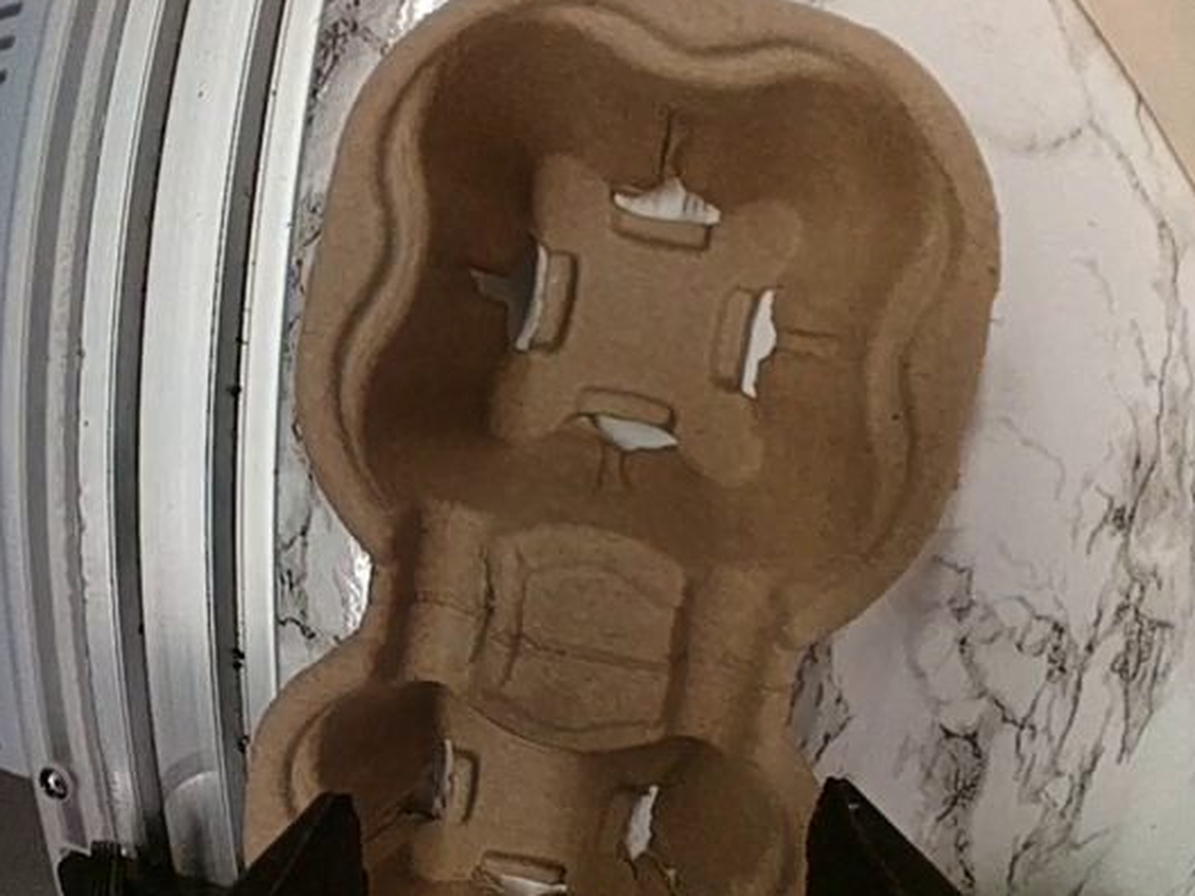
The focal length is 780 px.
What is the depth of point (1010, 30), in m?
0.14
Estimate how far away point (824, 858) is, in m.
0.09
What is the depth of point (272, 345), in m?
0.16
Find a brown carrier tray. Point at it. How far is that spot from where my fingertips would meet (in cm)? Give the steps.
Where the fingertips would meet: at (585, 836), depth ~ 9.4 cm
Brown carrier tray: at (619, 356), depth ~ 15.5 cm
Ahead = object depth - fingertip depth = 15.5 - 9.4 = 6.1 cm
Right of the fingertips ~ 0.7 cm
Down from the fingertips ~ -6.9 cm
Total distance = sqrt(ahead**2 + right**2 + down**2) = sqrt(6.1**2 + 0.7**2 + (-6.9)**2) = 9.2 cm
